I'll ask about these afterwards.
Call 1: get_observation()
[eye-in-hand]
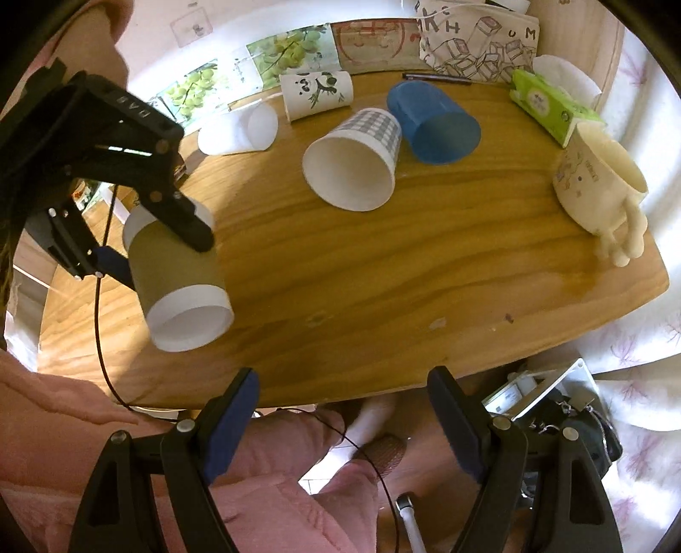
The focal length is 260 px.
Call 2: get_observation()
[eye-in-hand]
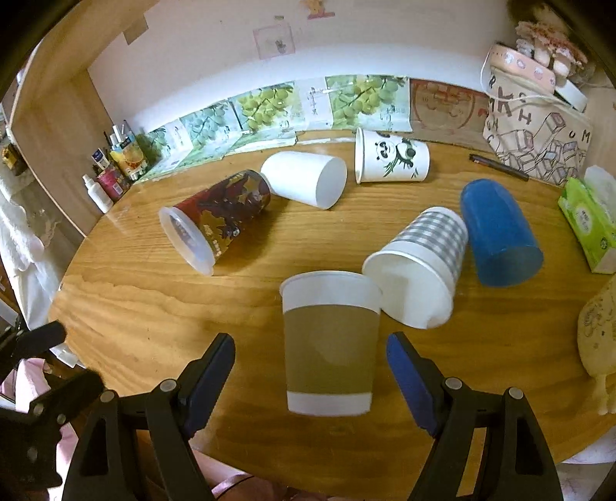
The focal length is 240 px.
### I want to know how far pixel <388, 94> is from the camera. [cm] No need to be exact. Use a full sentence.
From the lens, pixel <388, 94> is about 34 centimetres away.

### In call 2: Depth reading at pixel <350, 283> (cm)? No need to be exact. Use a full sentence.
The depth at pixel <350, 283> is 13 centimetres.

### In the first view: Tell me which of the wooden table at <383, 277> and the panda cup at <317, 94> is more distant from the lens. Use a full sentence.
Of the wooden table at <383, 277> and the panda cup at <317, 94>, the more remote from the camera is the panda cup.

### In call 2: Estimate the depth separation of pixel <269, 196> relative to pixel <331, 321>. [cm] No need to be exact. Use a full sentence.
The extra depth of pixel <269, 196> over pixel <331, 321> is 15 centimetres.

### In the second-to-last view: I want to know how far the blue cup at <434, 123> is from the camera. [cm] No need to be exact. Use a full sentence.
The distance between the lens and the blue cup at <434, 123> is 17 centimetres.

